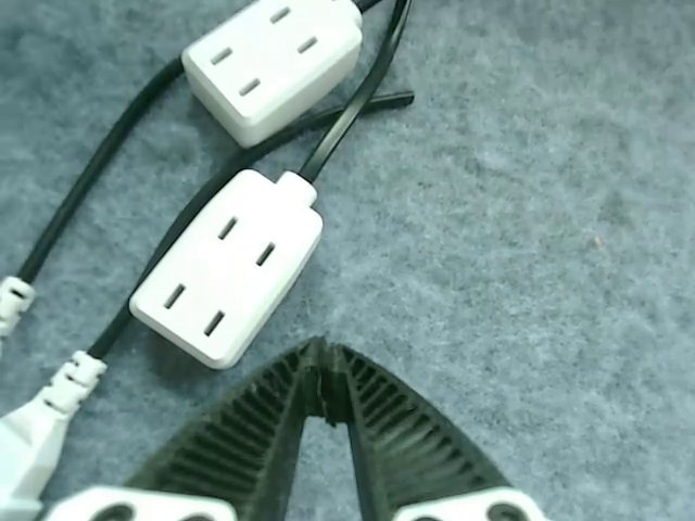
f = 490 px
The physical width of the white plug seen at (x=230, y=268) comes out to 3.0 cm.
Along the camera's viewing axis, the white plug seen at (x=230, y=268) is 12.5 cm out.
In real life, the white plug seen at (x=230, y=268) is about 5.7 cm long.
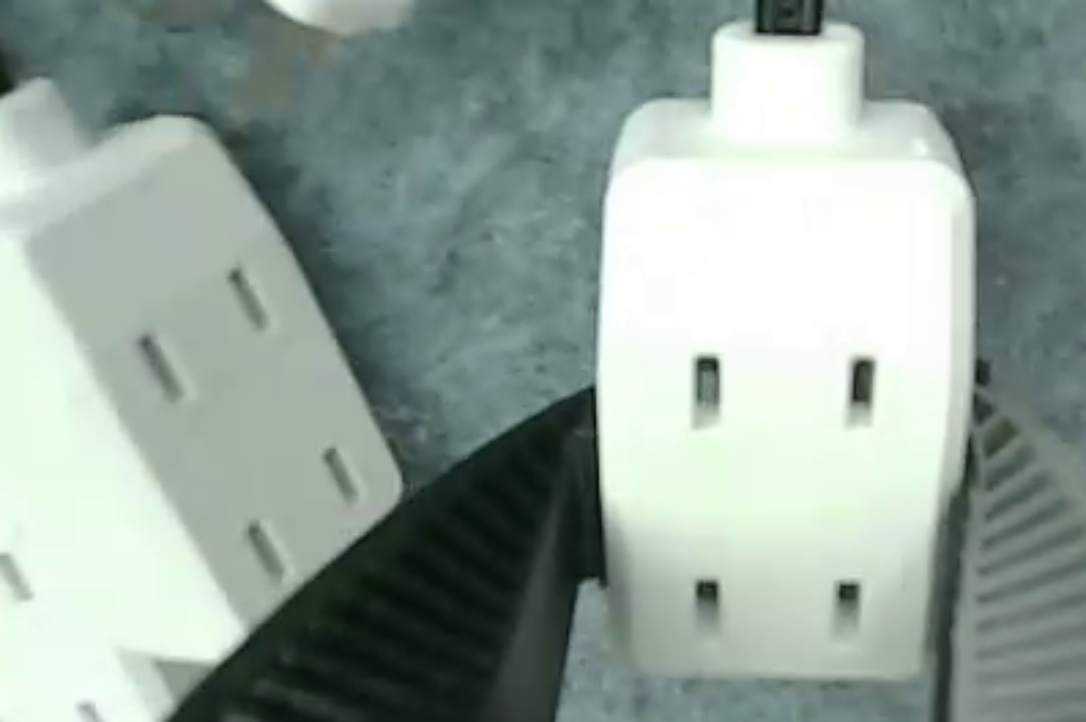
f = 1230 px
The physical width of the plug seen at (x=786, y=242) comes out to 3.0 cm.
Along the camera's viewing axis, the white plastic outlet block seen at (x=113, y=302) is 11.3 cm out.
In real life, the plug seen at (x=786, y=242) is about 5.6 cm long.
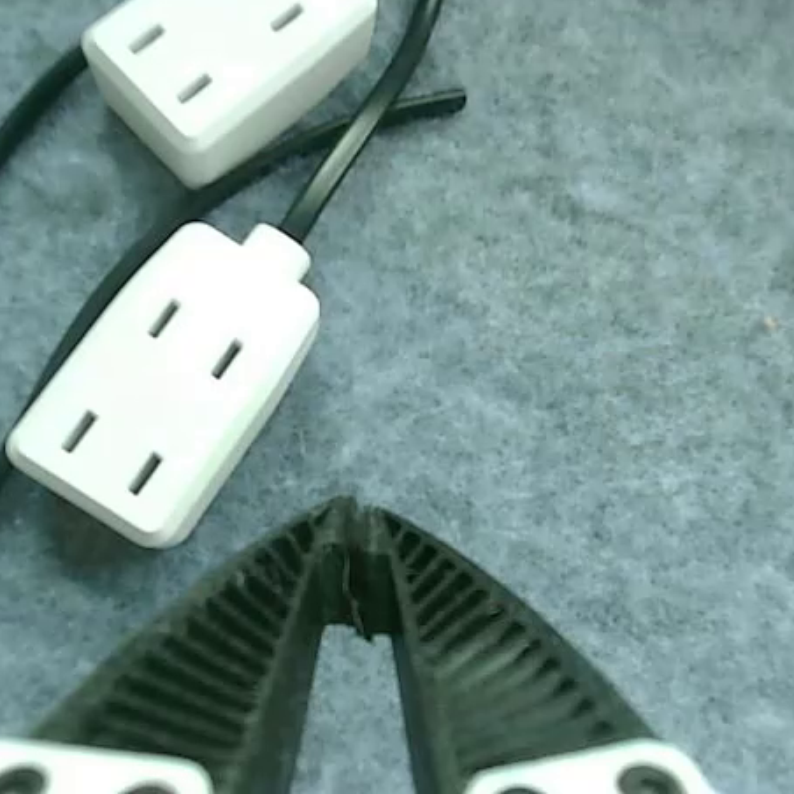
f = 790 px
Along the camera's viewing axis, the white plug seen at (x=151, y=411) is 12.3 cm out.
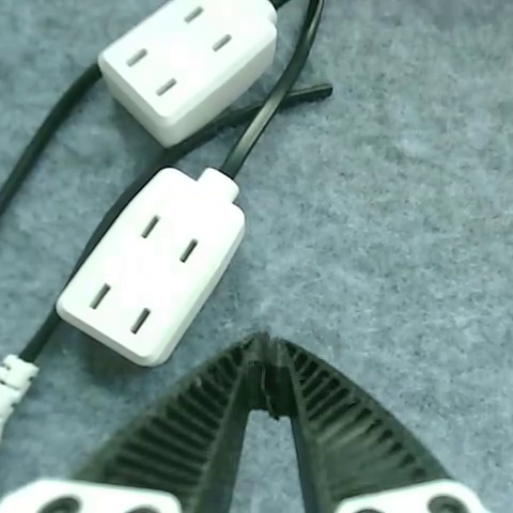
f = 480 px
Along the camera's viewing axis, the plug seen at (x=144, y=282) is 12.3 cm out.
